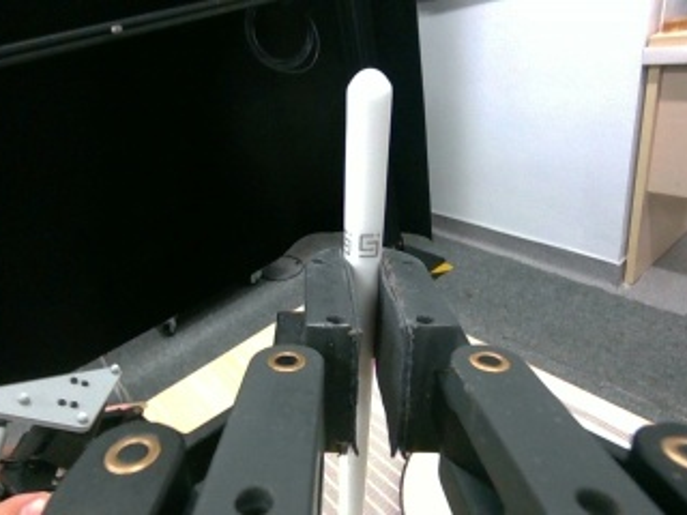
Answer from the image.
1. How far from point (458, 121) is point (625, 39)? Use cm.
58
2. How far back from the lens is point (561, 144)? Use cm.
145
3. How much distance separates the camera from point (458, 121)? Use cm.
170
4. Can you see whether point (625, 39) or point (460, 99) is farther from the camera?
point (460, 99)
